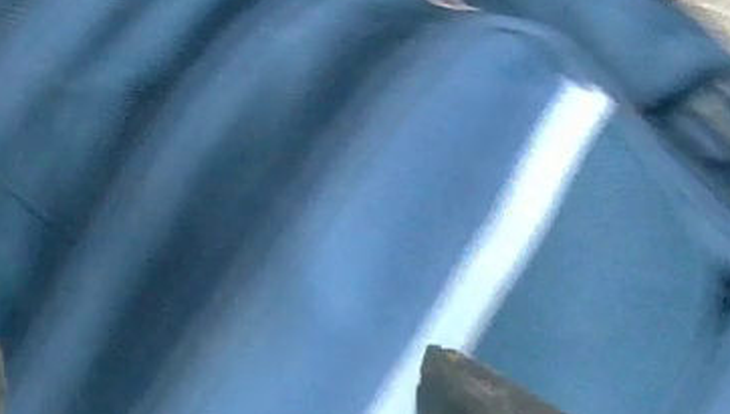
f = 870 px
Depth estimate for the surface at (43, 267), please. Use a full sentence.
The surface at (43, 267) sits 8.7 in from the camera.
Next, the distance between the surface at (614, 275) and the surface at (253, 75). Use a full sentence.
As the crow flies, the surface at (614, 275) to the surface at (253, 75) is 5.4 in.
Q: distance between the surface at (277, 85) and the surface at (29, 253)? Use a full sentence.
Taking depth into account, the surface at (277, 85) and the surface at (29, 253) are 3.1 in apart.
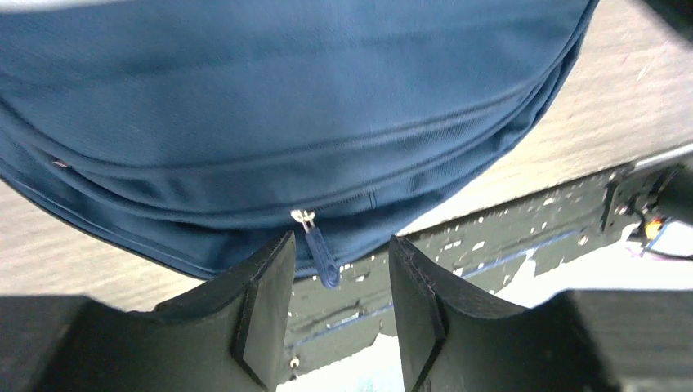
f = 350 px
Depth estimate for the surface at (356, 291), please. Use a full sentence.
The surface at (356, 291) sits 12.2 in from the camera.
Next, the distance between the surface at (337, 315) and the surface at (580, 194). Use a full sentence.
As the crow flies, the surface at (337, 315) to the surface at (580, 194) is 11.6 in.
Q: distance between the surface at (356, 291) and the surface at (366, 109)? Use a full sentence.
Taking depth into account, the surface at (356, 291) and the surface at (366, 109) are 8.4 in apart.
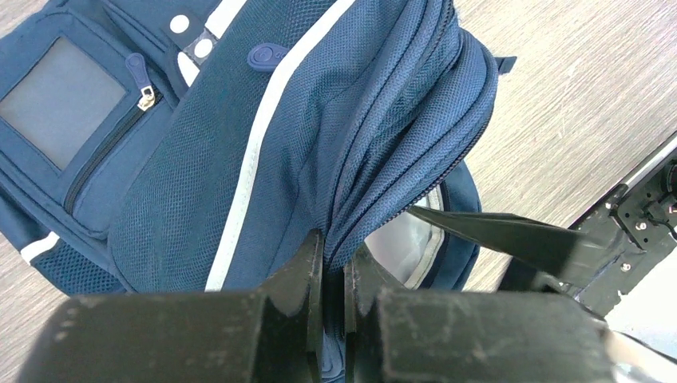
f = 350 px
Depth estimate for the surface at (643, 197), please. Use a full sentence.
The surface at (643, 197) sits 17.0 in from the camera.
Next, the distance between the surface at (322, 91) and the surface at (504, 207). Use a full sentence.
As the crow flies, the surface at (322, 91) to the surface at (504, 207) is 13.5 in.
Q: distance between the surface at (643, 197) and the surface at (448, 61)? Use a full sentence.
Taking depth into account, the surface at (643, 197) and the surface at (448, 61) are 18.6 in apart.
